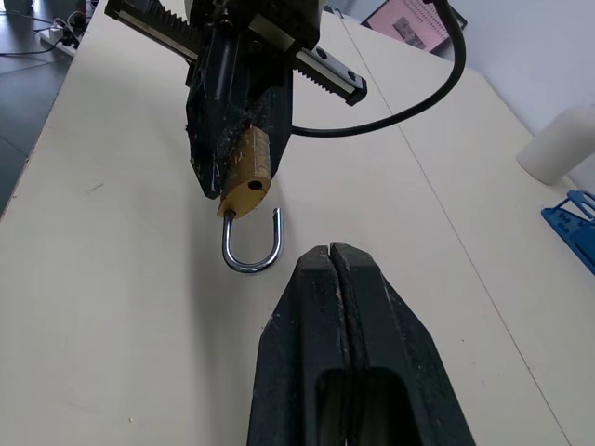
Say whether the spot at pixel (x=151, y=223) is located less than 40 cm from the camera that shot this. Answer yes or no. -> Yes
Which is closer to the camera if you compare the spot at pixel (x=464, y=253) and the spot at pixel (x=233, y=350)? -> The spot at pixel (x=233, y=350)
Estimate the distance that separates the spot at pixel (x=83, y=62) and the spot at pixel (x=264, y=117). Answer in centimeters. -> 27.5 cm
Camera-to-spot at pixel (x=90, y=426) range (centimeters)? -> 16.7 cm
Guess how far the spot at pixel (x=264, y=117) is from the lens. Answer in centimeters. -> 12.9 cm
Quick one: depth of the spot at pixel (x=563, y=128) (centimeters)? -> 51.9 cm
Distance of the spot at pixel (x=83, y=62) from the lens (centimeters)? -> 31.6 cm
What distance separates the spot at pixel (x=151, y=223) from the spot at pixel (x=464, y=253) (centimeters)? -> 29.1 cm
